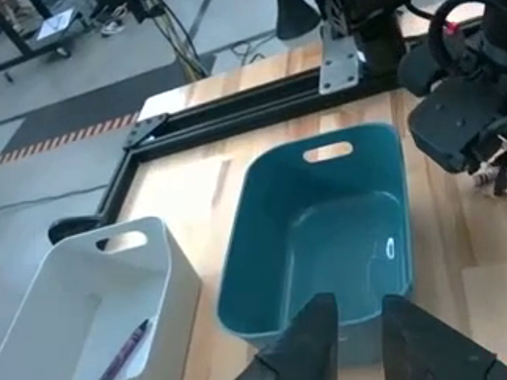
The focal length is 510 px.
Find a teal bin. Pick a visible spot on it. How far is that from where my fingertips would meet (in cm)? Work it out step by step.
Where the fingertips would meet: pixel (360, 316), depth ≈ 11.0 cm
Teal bin: pixel (320, 228), depth ≈ 49.5 cm
Forward = object depth - fingertip depth = 49.5 - 11.0 = 38.5 cm
Right of the fingertips ≈ -0.3 cm
Down from the fingertips ≈ -1.8 cm
Total distance = sqrt(forward^2 + right^2 + down^2) = sqrt(38.5^2 + (-0.3)^2 + (-1.8)^2) = 38.5 cm
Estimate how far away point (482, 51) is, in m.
0.334
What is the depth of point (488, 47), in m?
0.329
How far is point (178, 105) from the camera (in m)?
0.789
